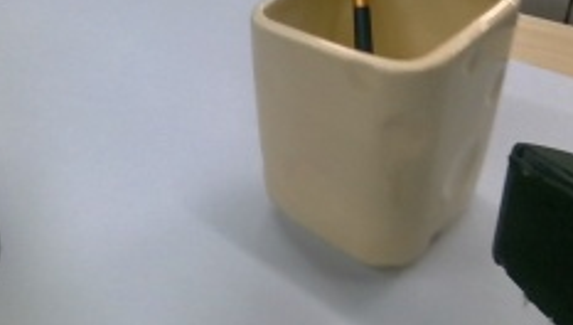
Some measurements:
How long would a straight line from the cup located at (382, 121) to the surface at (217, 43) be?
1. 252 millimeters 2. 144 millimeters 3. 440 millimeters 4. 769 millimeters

1

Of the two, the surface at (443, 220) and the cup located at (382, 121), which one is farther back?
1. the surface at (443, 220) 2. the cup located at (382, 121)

1

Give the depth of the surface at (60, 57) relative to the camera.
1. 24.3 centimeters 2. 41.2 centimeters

2

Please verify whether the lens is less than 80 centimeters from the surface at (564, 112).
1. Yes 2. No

1

